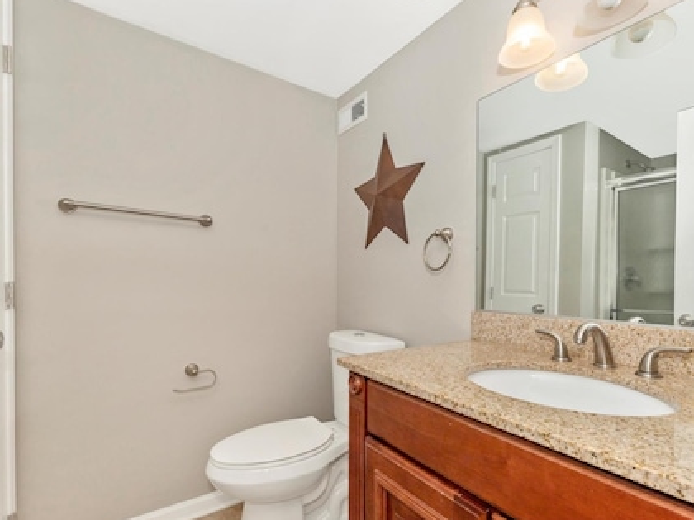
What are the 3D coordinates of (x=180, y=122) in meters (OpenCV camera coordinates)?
(-0.71, -0.60, 1.85)

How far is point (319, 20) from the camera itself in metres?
1.66

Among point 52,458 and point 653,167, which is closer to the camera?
point 653,167

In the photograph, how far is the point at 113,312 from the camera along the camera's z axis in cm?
169

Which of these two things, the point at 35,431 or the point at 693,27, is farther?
the point at 35,431

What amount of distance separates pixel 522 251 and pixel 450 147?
518mm

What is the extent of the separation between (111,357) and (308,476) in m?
0.94

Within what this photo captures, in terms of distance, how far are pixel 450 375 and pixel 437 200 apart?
856mm

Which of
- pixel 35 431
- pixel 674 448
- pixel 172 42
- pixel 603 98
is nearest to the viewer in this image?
pixel 674 448

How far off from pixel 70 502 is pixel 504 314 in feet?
5.85

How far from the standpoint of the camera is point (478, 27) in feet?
4.51

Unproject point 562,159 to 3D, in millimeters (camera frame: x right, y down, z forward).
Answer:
(669, -306, 1109)

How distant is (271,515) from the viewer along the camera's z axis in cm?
140

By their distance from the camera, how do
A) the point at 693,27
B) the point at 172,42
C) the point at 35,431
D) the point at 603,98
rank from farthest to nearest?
the point at 172,42, the point at 35,431, the point at 603,98, the point at 693,27

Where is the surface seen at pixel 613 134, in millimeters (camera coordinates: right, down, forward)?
(738, -342, 977)

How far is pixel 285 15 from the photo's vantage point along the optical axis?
1651mm

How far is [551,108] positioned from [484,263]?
0.53m

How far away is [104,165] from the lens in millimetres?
1703

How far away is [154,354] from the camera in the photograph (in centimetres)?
175

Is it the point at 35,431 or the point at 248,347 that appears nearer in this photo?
the point at 35,431

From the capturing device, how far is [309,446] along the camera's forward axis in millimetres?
1434

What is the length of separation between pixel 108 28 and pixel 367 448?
6.22 ft

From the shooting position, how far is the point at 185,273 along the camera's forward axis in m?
1.83
